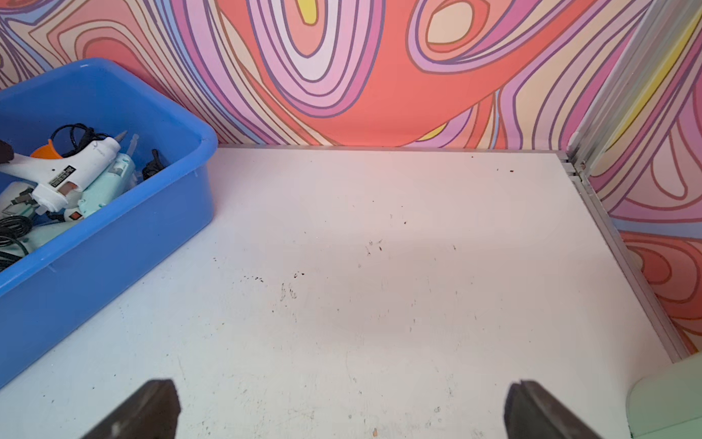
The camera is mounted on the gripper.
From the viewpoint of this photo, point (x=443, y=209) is 50 centimetres away.
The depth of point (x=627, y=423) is 33 centimetres.
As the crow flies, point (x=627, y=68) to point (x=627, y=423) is 43 centimetres.
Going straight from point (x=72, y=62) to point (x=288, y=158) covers 33 centimetres.
